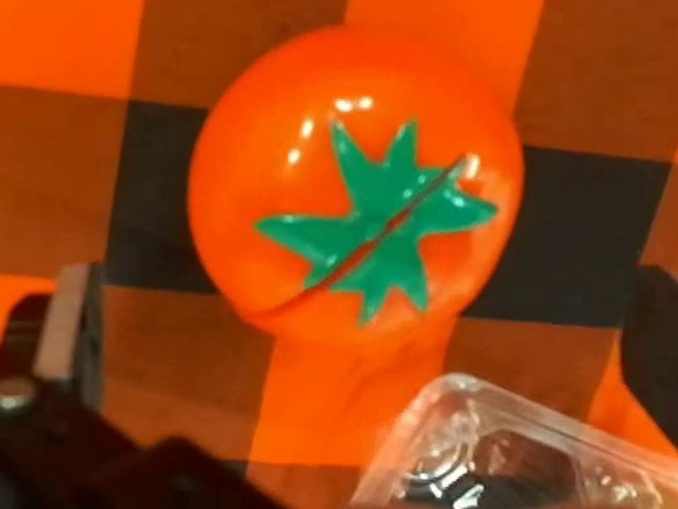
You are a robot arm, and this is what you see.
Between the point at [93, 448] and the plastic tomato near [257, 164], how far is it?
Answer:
2.5 inches
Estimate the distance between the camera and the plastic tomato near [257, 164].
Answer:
6.1 inches
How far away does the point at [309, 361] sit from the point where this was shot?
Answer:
8.5 inches
